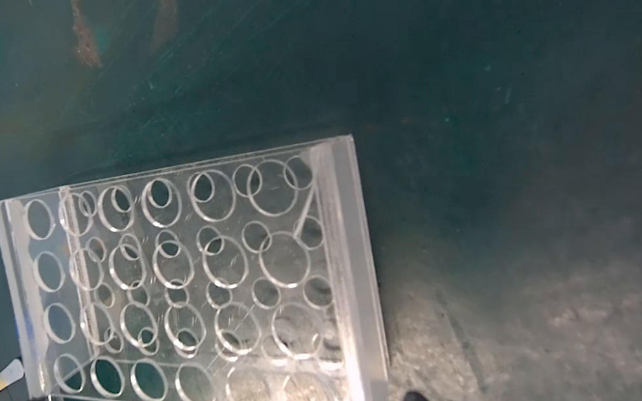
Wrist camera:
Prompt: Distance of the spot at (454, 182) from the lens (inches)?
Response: 5.7 in.

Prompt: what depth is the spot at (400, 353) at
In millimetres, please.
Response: 159 mm.

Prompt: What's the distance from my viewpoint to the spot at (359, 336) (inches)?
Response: 5.0 in.

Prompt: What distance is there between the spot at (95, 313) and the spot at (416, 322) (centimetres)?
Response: 13.2 cm.

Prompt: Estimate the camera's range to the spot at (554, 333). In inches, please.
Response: 5.8 in.

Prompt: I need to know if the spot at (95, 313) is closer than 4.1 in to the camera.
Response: No.

